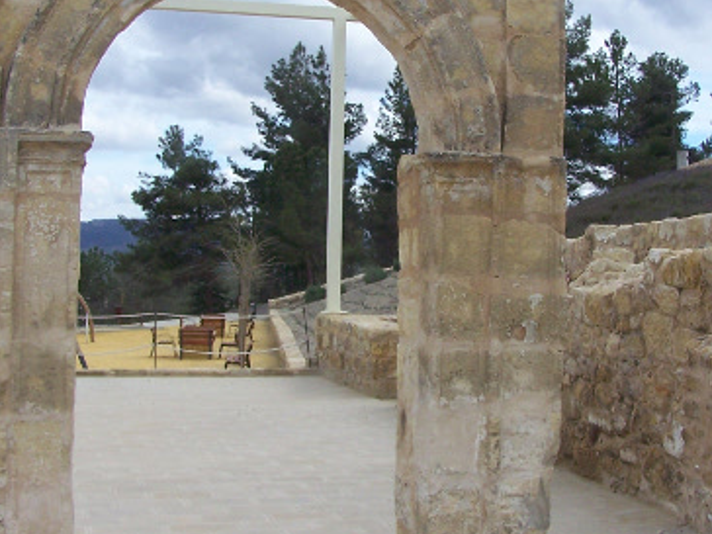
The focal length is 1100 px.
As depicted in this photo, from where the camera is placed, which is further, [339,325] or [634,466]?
[339,325]

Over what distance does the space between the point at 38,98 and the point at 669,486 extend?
4460 millimetres

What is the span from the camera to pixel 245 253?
2623 cm

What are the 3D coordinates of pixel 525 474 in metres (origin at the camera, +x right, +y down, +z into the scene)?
(0.83, 1.01, 5.37)

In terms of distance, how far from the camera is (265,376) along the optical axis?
1577cm

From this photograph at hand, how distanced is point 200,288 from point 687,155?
15323mm

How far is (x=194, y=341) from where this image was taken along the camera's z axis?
19681 millimetres

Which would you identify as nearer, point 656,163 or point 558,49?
point 558,49

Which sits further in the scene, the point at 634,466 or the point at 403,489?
the point at 634,466

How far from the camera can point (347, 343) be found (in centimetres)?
1454

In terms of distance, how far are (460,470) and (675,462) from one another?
2.02 metres

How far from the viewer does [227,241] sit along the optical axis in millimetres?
31680

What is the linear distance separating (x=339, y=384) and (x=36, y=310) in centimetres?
1016

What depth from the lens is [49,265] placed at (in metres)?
4.91

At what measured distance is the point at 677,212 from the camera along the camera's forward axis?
25664 millimetres

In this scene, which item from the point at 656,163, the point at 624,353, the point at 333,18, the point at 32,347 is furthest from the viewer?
the point at 656,163

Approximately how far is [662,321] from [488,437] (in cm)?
205

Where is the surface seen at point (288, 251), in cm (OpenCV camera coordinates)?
(-198, -47, 3254)

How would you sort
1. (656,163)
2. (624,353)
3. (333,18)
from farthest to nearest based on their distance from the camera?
1. (656,163)
2. (333,18)
3. (624,353)

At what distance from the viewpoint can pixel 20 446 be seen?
490 cm

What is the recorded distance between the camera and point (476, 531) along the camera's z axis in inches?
210

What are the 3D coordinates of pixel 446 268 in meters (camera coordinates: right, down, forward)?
(0.44, 0.01, 5.28)

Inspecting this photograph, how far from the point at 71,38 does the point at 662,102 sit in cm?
2996
